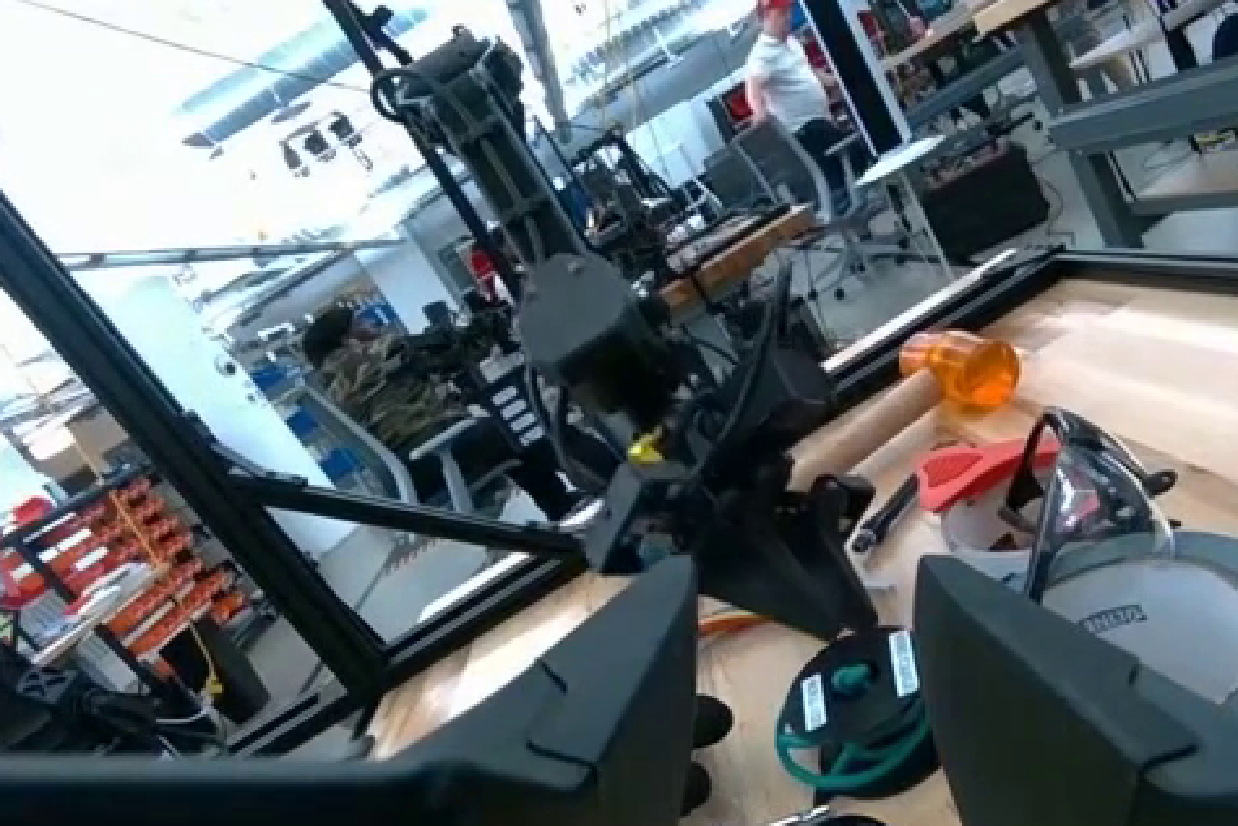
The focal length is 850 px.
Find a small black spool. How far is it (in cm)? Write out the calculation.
Position in the image: (863, 670)
Edges: (833, 642), (866, 795)
Size in pixels = √((866 − 833)² + (795 − 642)²) = 157 px
True size ≈ 6.8 cm
Distance from the camera = focal length × true size / size in pixels = 850 × 6.8 / 157 = 36.8 cm
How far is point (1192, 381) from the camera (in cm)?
48.6
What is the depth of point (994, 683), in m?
0.082
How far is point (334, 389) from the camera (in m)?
2.642
